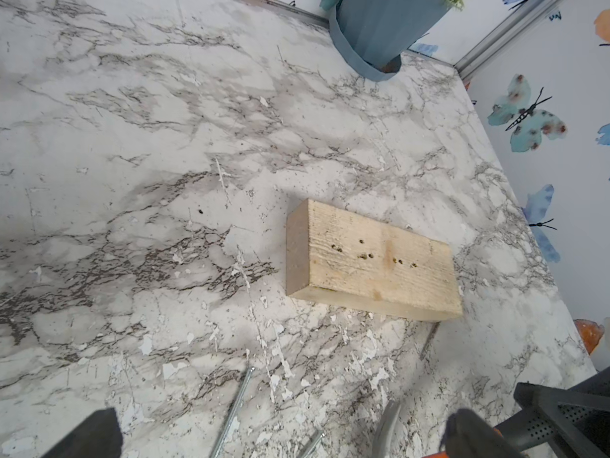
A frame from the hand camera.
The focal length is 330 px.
Operator: From the camera, how far is the surface at 67,200? Give it in inches.
Robot: Around 9.1in.
Operator: Depth to the surface at 240,270, please. Give it in inches.
Robot: Around 11.4in.
Operator: I'd like the distance from the camera to the surface at 211,165. Give it in inches.
Robot: Around 12.2in.
